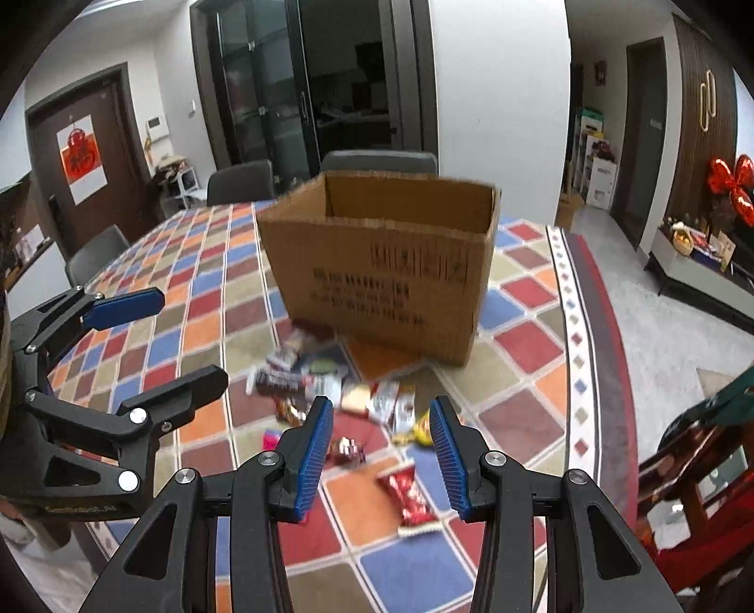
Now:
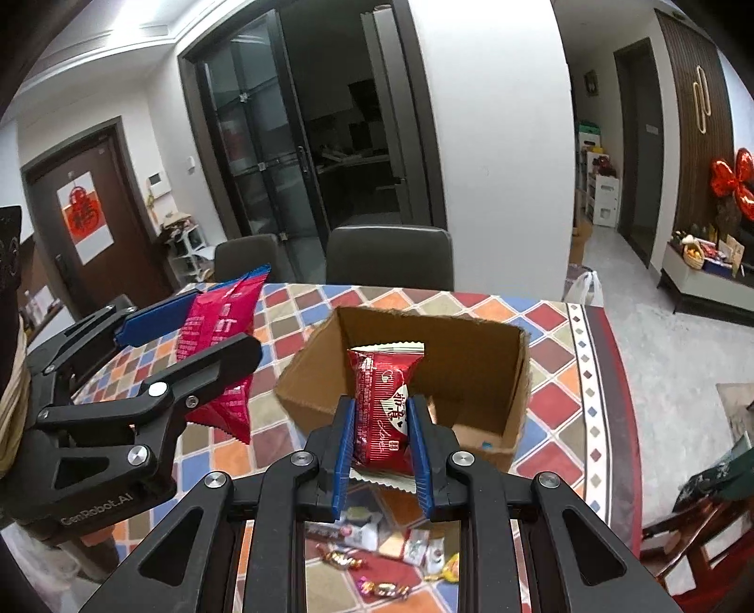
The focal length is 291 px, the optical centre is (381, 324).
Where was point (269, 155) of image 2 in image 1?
[271, 101]
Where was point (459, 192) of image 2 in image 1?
[452, 143]
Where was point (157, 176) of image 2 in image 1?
[156, 119]
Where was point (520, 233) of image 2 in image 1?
[508, 188]
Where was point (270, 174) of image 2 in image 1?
[270, 122]
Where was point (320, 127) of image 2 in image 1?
[323, 85]
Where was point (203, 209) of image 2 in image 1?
[200, 152]
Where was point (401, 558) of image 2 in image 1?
[366, 413]
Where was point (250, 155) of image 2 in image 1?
[252, 105]
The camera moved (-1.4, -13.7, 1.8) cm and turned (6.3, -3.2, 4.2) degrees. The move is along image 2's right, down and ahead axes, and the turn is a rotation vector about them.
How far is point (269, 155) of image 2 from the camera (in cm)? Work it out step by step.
In image 1: (271, 101)
Lens distortion: too large to triangulate
Depth by eye ≈ 145.6 cm
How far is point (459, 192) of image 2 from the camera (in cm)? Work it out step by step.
In image 1: (452, 143)
Lens distortion: too large to triangulate
Depth by eye ≈ 116.6 cm
